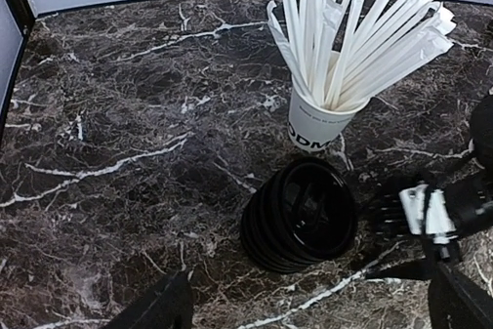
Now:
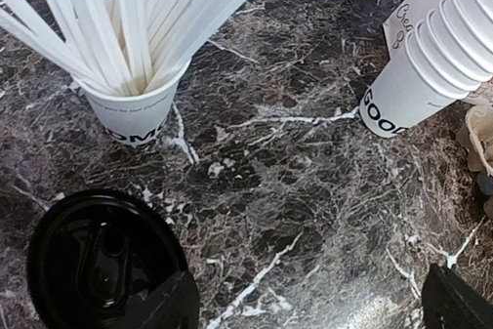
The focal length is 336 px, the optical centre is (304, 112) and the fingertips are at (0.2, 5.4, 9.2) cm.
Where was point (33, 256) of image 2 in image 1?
[261, 195]
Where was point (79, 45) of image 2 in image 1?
[308, 75]
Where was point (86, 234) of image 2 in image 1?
[298, 187]
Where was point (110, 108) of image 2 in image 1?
[313, 117]
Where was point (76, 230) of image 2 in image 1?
[296, 182]
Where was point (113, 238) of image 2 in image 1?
[316, 191]
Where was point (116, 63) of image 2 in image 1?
[321, 91]
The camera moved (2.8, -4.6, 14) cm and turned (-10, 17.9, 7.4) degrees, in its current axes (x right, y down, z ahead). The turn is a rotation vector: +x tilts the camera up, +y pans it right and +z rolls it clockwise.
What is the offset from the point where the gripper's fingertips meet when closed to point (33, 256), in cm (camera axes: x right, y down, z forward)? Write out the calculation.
Match in image 1: (261, 195)
Lens distortion: too large to triangulate
Depth by eye ≈ 11.5 cm
Right of the camera ≈ -13.1 cm
Down from the camera ≈ 7.0 cm
Offset = (right, down, depth) - fingertips = (-13.1, 7.0, 11.5) - (0.2, 5.4, 9.2) = (-13.3, 1.6, 2.3) cm
Would the fingertips close on that exact spot? no
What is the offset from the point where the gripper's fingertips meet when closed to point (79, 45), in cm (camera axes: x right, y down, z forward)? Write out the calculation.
Match in image 1: (308, 75)
Lens distortion: too large to triangulate
Depth by eye ≈ 17.6 cm
Right of the camera ≈ -14.2 cm
Down from the camera ≈ -4.2 cm
Offset = (right, down, depth) - fingertips = (-14.2, -4.2, 17.6) - (0.2, 5.4, 9.2) = (-14.4, -9.6, 8.4) cm
Would the fingertips close on that exact spot? no
